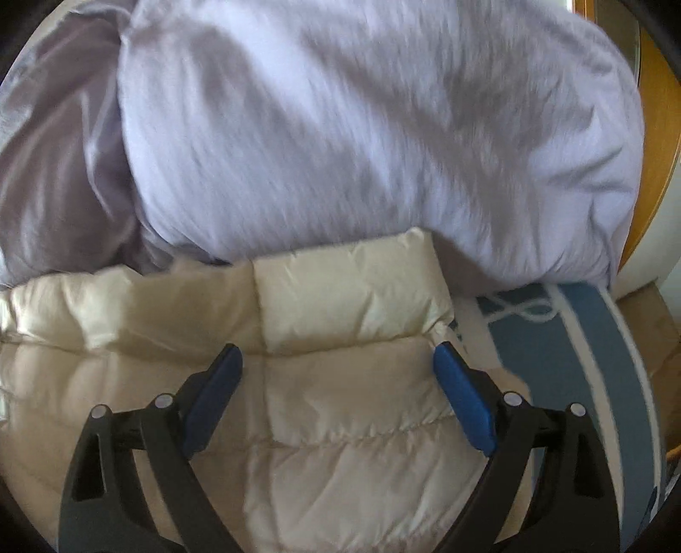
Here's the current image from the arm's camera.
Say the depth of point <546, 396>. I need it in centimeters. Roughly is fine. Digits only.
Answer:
14
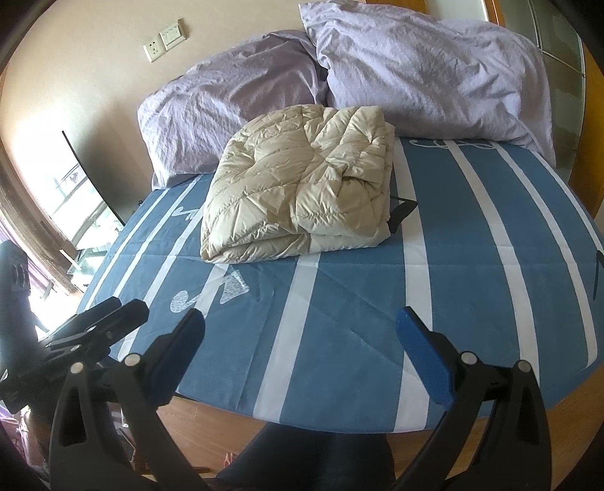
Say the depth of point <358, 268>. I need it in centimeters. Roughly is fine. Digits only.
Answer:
27
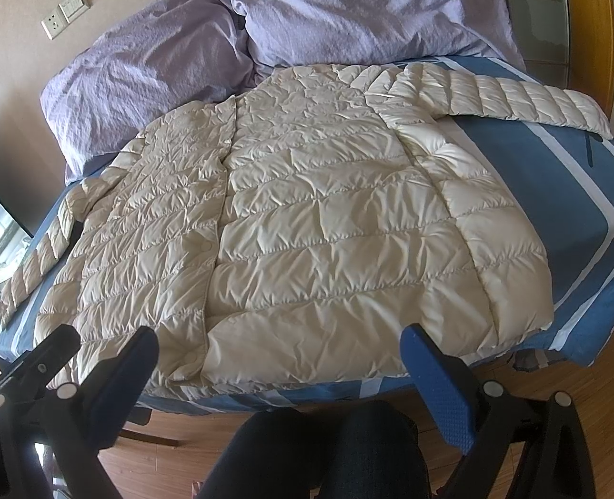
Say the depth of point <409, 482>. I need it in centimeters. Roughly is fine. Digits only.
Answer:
24
